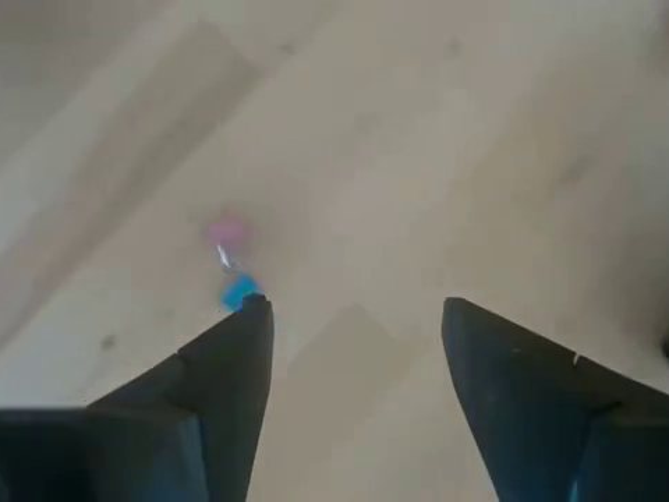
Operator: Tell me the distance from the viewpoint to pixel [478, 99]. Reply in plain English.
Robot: The camera depth at pixel [478, 99] is 20.9 cm.
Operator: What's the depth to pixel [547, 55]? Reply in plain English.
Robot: Seen from the camera, pixel [547, 55] lies at a depth of 21.6 cm.
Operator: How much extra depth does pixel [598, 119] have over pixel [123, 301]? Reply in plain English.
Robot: Relative to the camera, pixel [598, 119] is deeper than pixel [123, 301] by 5.1 cm.
